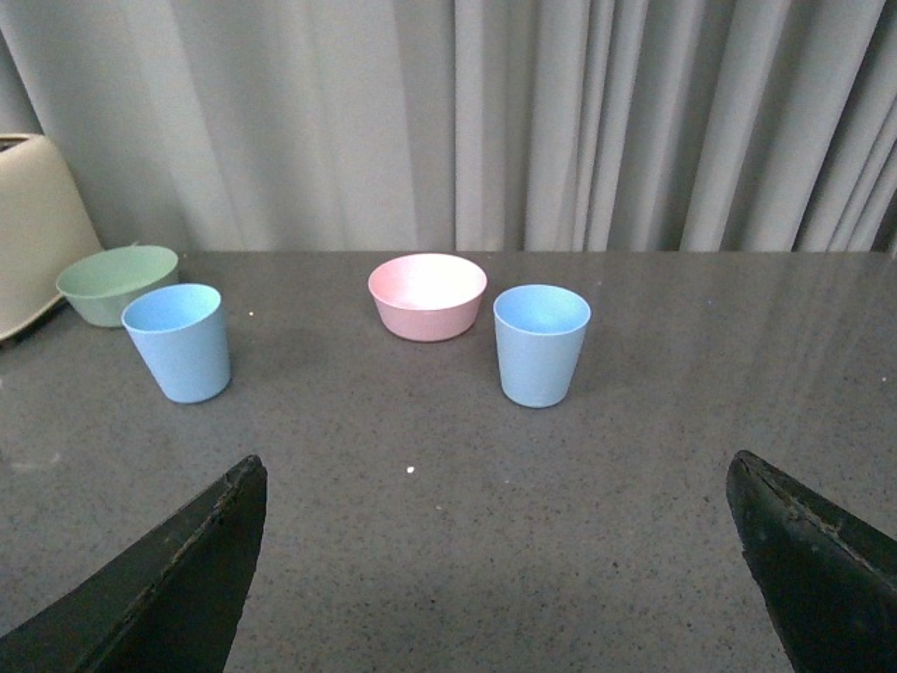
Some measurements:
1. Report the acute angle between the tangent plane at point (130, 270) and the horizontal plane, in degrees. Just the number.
42
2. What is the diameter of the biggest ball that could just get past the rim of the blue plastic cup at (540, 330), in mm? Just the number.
72
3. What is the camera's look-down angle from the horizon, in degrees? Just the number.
33
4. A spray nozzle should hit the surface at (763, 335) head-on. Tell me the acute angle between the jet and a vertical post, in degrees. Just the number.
0
